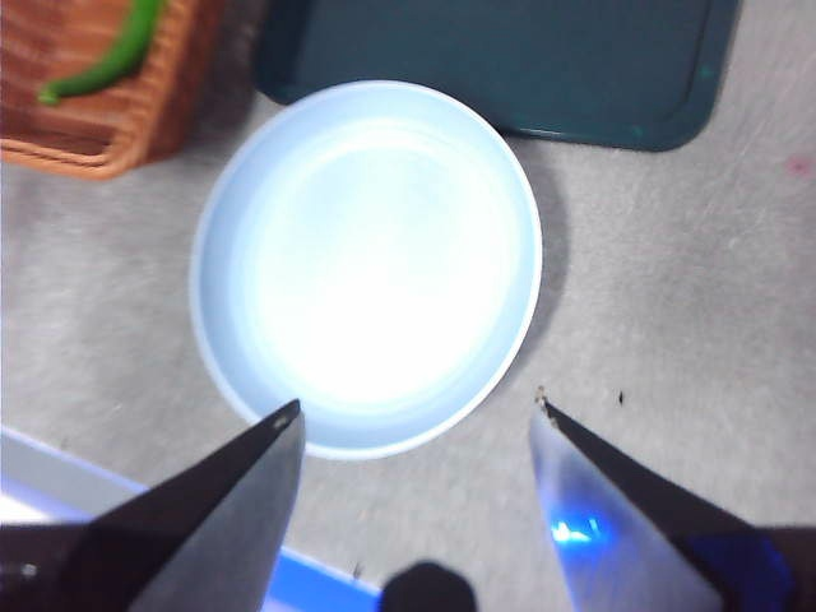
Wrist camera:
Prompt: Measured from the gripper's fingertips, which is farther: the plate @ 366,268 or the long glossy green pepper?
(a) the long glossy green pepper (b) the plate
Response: a

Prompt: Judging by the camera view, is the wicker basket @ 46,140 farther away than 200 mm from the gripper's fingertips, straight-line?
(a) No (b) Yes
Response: b

